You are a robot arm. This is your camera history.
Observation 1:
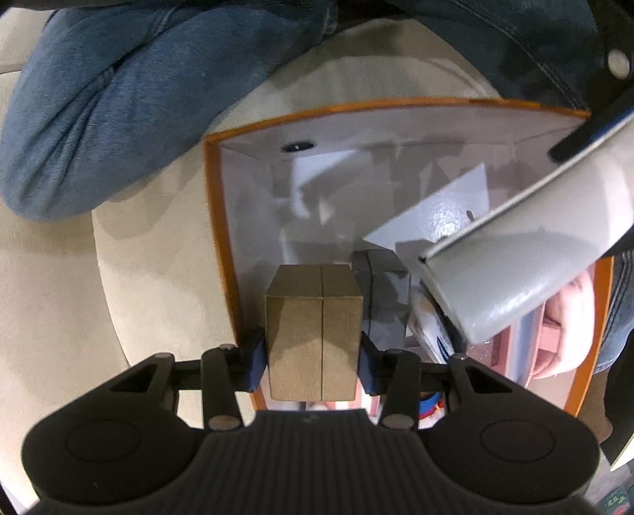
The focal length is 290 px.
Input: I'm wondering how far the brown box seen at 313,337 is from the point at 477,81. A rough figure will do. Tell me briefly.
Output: My estimate is 25 centimetres.
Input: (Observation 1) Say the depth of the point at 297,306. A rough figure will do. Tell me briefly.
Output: 12 centimetres or so.
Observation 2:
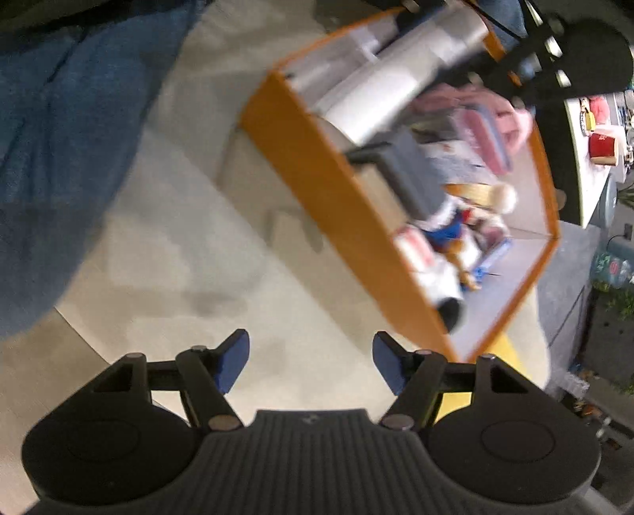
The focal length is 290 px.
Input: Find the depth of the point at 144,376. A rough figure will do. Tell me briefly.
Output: That's 7 centimetres.
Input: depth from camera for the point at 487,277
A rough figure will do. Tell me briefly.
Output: Roughly 27 centimetres.
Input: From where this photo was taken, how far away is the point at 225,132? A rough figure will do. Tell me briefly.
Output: Its depth is about 21 centimetres.
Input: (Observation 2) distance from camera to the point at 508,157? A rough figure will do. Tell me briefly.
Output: Estimated at 20 centimetres.
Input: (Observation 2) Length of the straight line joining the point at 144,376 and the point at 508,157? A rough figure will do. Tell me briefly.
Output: They're about 28 centimetres apart.
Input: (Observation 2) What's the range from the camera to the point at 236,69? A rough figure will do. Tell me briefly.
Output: 20 centimetres from the camera.
